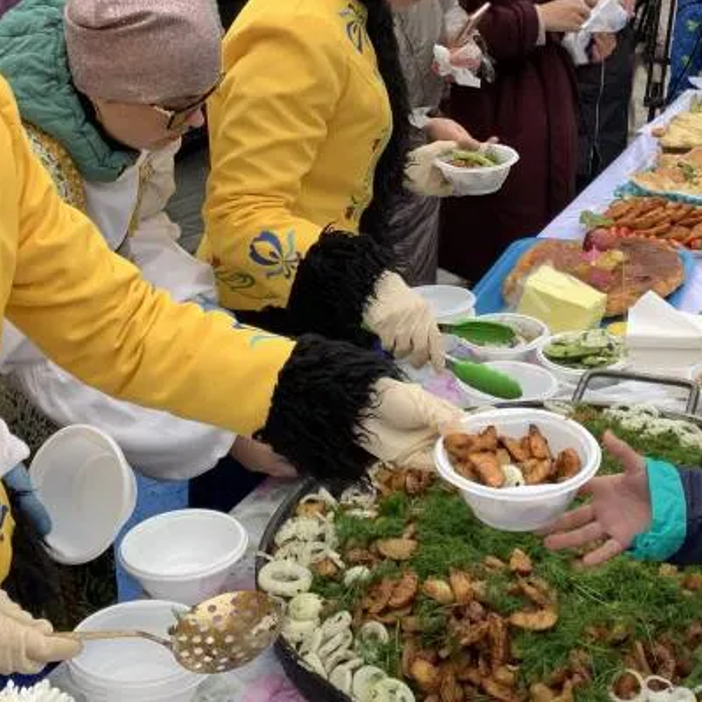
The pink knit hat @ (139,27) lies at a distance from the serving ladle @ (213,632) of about 72 cm.
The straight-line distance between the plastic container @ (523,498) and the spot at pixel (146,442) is 68 cm.
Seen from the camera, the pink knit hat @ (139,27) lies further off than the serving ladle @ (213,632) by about 33 cm.
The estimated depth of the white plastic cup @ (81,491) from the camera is 168 cm.
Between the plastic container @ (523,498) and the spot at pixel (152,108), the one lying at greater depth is the spot at pixel (152,108).
